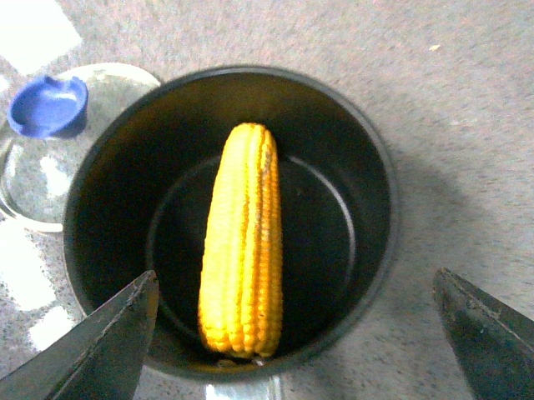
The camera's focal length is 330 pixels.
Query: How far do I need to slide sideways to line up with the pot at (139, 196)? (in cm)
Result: Maybe 10 cm to the left.
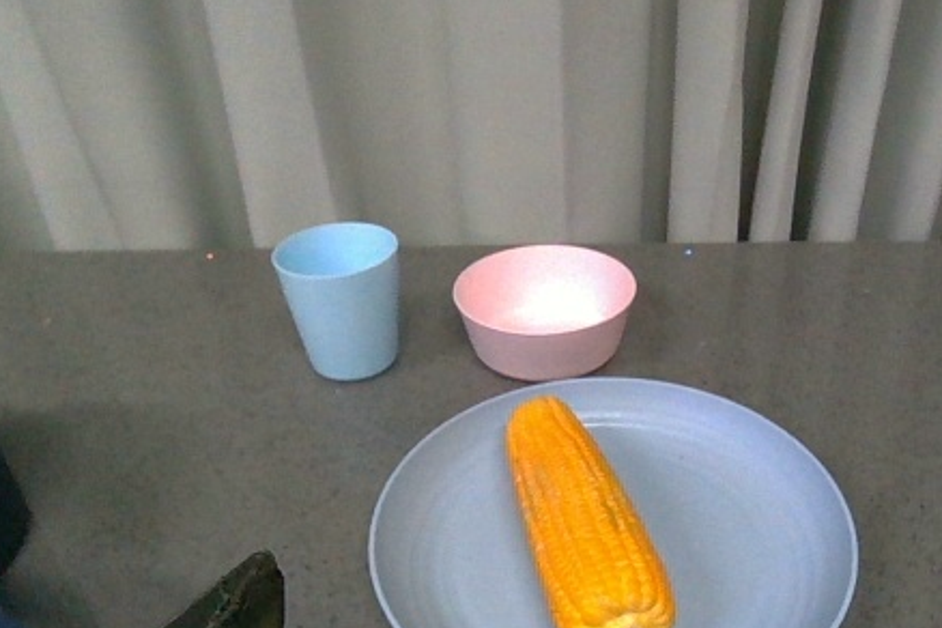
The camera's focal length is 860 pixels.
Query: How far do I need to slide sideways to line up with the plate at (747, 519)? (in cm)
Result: Maybe 8 cm to the right.
